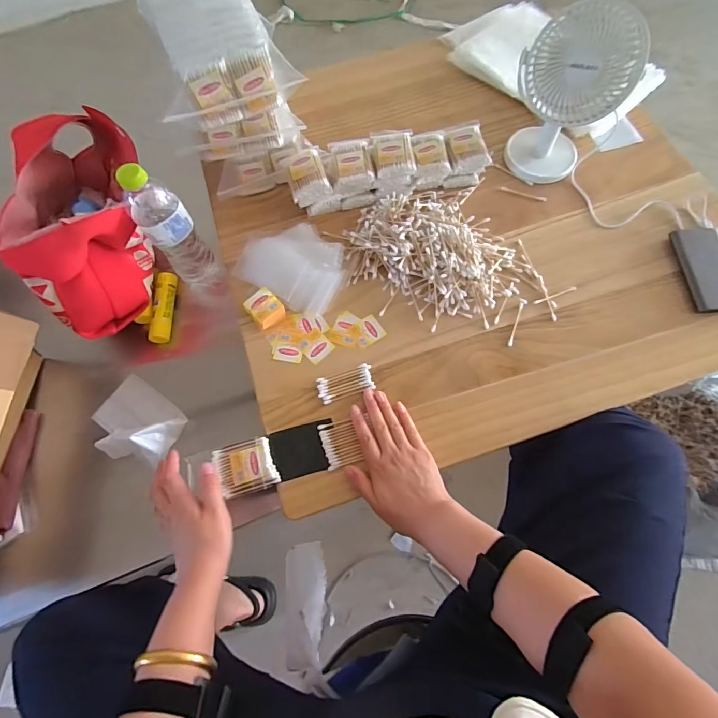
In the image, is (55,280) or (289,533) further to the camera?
(289,533)

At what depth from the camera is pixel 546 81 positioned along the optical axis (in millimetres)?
554

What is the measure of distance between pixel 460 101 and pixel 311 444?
668 mm

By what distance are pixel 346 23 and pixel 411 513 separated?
194.2 centimetres

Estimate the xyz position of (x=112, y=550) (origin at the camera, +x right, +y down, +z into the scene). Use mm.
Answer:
(-383, 295, 654)

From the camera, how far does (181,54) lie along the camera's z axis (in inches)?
18.70

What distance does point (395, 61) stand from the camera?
2.571 feet

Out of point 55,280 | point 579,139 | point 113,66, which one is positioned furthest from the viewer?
point 113,66

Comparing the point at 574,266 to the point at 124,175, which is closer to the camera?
the point at 124,175

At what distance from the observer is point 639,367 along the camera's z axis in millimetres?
555

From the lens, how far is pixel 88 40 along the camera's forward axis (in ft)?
5.079

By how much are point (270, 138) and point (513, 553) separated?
608mm

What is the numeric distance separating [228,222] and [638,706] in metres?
0.699

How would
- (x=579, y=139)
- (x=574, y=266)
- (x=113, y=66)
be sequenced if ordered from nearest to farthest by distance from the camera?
(x=574, y=266), (x=579, y=139), (x=113, y=66)

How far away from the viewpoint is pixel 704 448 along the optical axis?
0.991 meters

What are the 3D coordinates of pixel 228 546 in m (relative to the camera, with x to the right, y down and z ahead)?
(-0.134, 0.192, 0.431)

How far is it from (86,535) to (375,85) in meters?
0.915

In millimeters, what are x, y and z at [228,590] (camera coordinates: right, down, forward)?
(-256, 454, 832)

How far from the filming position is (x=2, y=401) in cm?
51.2

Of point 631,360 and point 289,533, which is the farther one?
point 289,533

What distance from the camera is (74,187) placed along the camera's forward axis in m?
0.629

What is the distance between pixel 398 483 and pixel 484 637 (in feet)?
0.520

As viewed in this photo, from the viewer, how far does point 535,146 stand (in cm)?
66.1
